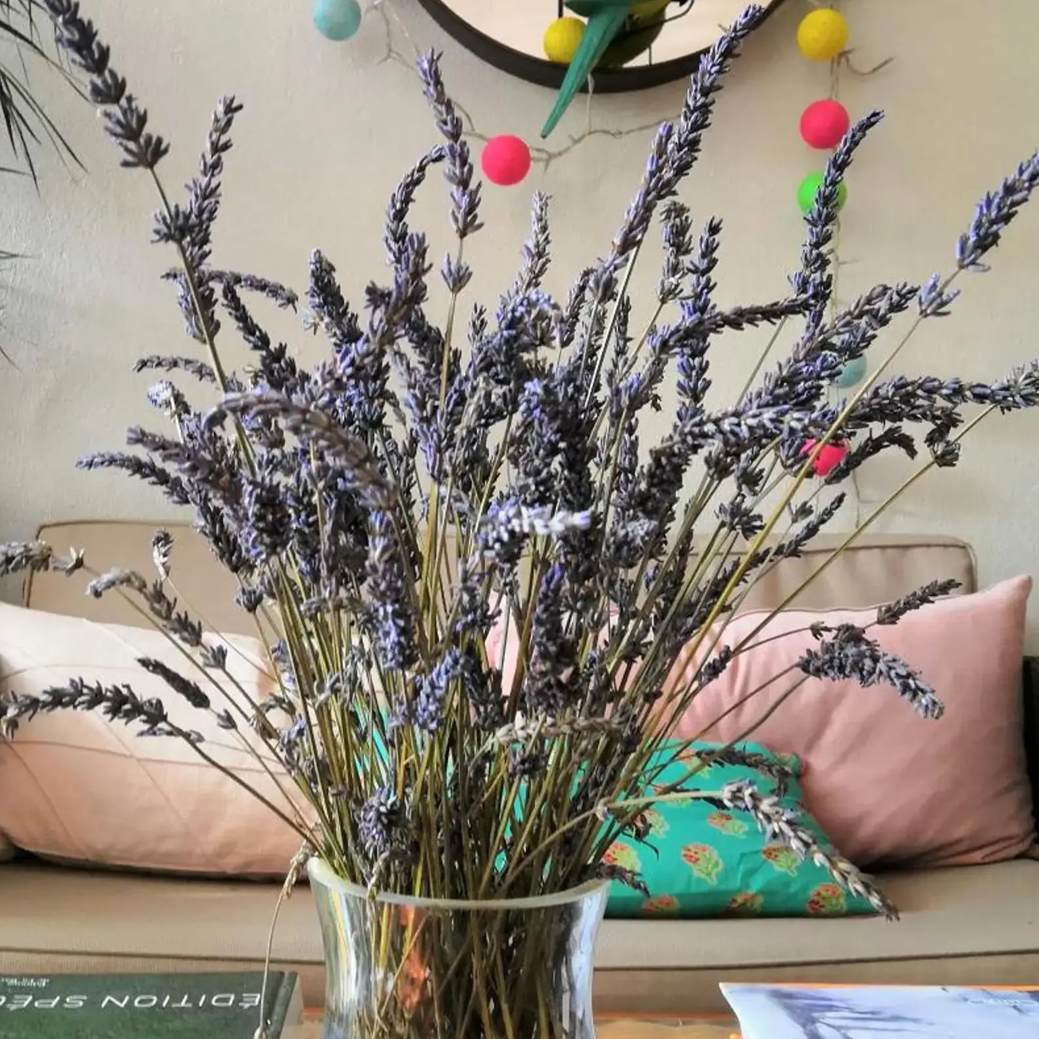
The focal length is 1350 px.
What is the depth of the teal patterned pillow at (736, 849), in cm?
139.9
